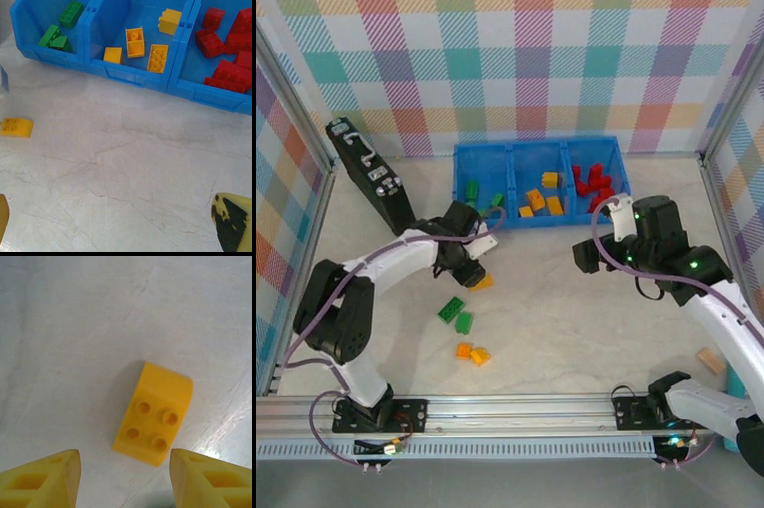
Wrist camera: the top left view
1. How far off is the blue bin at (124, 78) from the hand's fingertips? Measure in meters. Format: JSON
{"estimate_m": 0.301}
